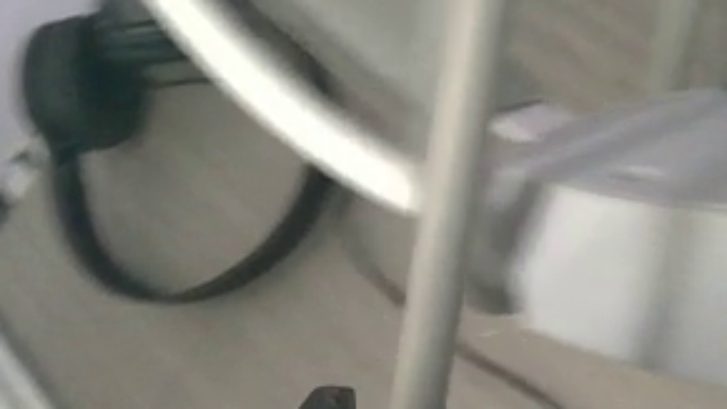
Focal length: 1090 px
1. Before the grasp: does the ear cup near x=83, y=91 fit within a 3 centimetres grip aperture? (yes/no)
No.
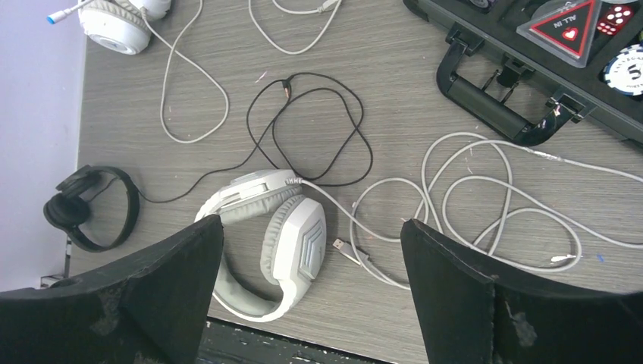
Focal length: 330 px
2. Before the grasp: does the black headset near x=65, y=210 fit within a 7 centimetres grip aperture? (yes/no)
No.
